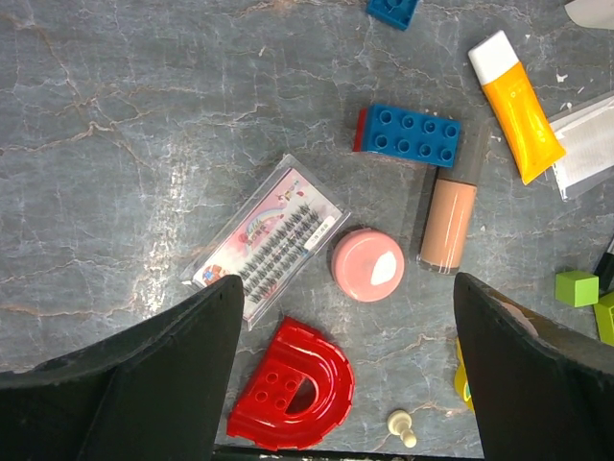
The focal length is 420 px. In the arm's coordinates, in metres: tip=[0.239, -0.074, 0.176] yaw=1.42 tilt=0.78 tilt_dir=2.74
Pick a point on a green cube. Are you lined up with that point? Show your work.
Green cube: at (575, 283)
Going straight down, the gripper lands at: (293, 228)
Offset right in the image ≈ 0.238 m
Offset up in the image ≈ -0.054 m
Image right, in the arm's axes = (cos(yaw), sin(yaw)) = (cos(1.42), sin(1.42)) = (0.150, 0.989)
Image up, in the arm's axes = (-sin(yaw), cos(yaw)) = (-0.989, 0.150)
Move = offset right × image right + offset up × image up = 0.238 × (0.150, 0.989) + (-0.054) × (-0.989, 0.150) = (0.089, 0.227) m
New position = tip + move = (0.239, -0.074) + (0.089, 0.227) = (0.328, 0.153) m
Distance to move = √(0.089² + 0.227²) = 0.244 m
Lined up (within 0.02 m)? 0.244 ≥ 0.02, so no
